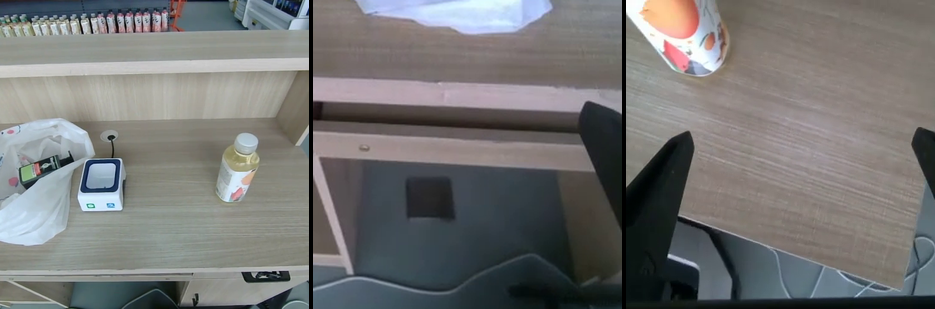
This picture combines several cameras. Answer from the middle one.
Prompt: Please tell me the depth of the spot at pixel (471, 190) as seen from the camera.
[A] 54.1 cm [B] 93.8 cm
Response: [B]

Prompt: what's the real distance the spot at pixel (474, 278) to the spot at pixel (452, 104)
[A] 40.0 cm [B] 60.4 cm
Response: [B]

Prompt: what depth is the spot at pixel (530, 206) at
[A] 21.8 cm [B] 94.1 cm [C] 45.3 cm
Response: [B]

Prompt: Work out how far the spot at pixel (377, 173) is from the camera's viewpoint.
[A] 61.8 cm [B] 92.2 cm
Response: [B]

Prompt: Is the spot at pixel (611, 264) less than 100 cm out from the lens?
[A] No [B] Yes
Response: [B]

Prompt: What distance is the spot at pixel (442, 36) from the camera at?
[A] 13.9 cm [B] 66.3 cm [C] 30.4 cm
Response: [C]

